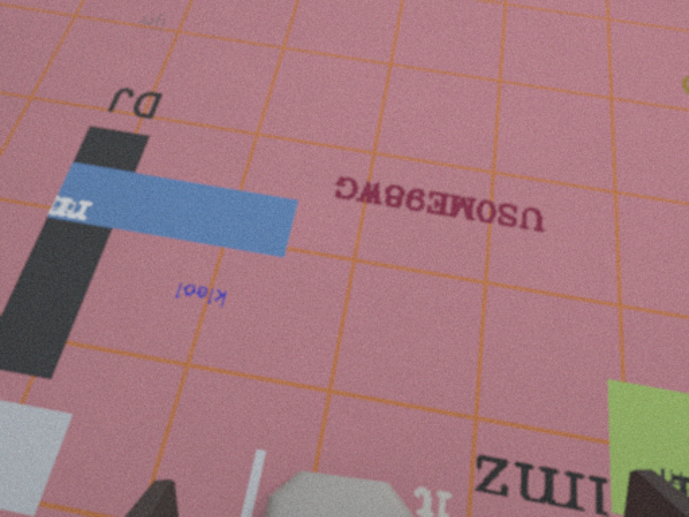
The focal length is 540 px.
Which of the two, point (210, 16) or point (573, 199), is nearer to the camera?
point (573, 199)

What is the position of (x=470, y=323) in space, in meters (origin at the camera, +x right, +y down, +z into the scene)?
(0.033, 0.017, 0.141)

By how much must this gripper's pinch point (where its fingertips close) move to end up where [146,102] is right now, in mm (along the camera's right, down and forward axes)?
(-72, -93, 73)

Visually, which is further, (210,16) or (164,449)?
(210,16)

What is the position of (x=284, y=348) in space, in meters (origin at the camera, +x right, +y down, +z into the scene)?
(-0.015, 0.023, 0.137)

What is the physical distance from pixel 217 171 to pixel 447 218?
0.068m

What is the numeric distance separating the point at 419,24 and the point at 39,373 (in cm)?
15.7

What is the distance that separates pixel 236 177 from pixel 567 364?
0.341 feet

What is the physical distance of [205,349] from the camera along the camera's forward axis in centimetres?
13.6

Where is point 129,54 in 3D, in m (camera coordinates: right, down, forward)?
(-0.070, -0.067, 0.177)

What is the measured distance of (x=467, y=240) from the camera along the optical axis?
0.152 m

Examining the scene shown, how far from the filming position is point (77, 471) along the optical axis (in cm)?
12.4

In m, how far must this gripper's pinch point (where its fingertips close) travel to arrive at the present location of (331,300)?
0.059

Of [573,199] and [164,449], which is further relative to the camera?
[573,199]

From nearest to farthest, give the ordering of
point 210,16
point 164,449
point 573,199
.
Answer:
point 164,449
point 573,199
point 210,16

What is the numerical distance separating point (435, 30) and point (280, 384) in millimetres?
130

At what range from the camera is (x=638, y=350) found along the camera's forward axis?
0.457ft

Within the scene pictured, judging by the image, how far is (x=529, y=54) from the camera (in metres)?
0.182

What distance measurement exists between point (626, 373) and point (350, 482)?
0.075 meters

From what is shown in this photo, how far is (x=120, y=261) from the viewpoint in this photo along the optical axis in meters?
0.146

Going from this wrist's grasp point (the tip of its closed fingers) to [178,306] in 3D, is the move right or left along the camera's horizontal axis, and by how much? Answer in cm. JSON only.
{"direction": "left", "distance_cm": 5.4}

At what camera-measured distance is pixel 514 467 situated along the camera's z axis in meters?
0.127

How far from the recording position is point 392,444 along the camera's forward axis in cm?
12.8

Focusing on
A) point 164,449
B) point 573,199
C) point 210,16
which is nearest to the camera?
point 164,449

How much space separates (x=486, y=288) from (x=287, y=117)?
7.9cm

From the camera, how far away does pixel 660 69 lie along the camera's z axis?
0.180m
